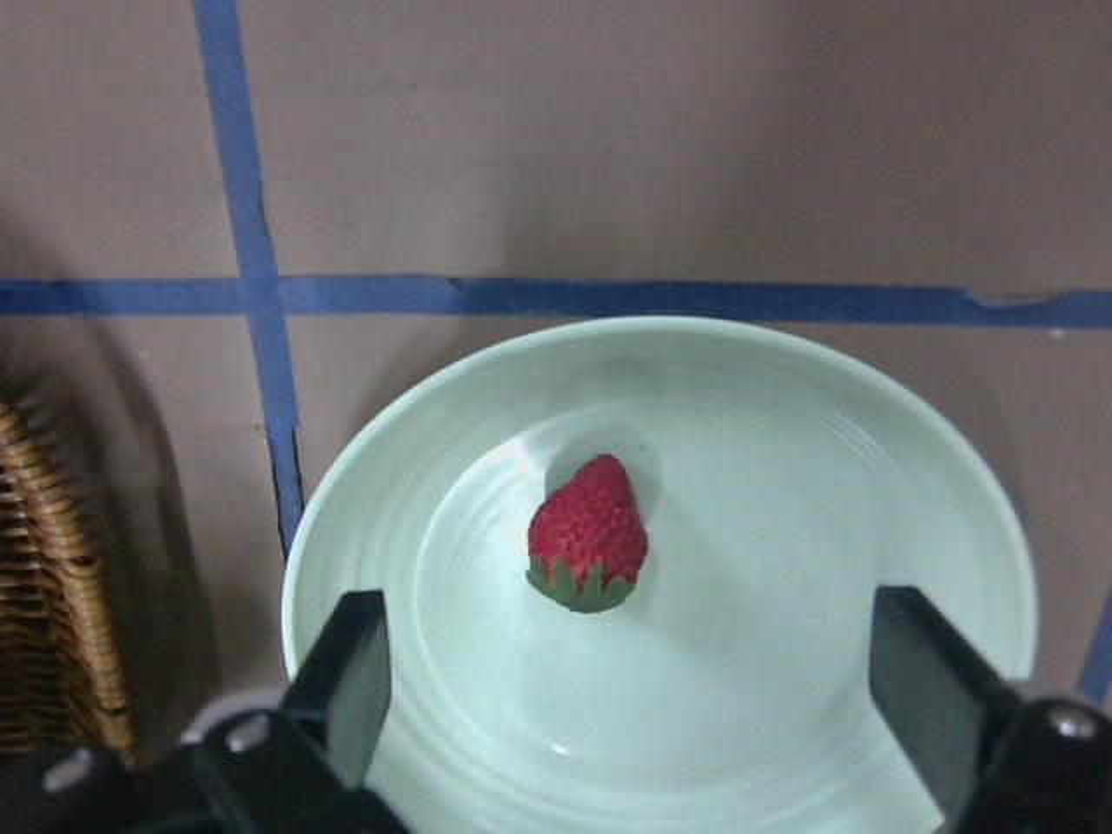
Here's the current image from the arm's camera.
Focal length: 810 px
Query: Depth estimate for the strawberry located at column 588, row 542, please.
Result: It's roughly 7.6 in from the lens.
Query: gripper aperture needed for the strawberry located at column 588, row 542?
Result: Looks like 1.3 in.
